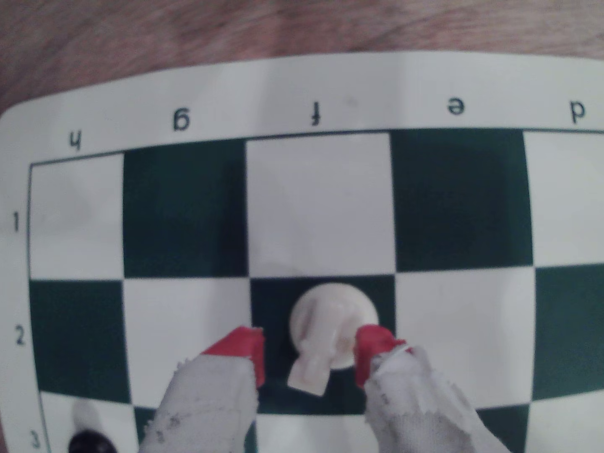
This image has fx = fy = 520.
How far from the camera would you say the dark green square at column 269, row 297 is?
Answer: Around 13.4 centimeters
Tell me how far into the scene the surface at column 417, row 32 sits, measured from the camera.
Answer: Around 13.5 centimeters
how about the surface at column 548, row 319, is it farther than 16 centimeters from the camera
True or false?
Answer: False
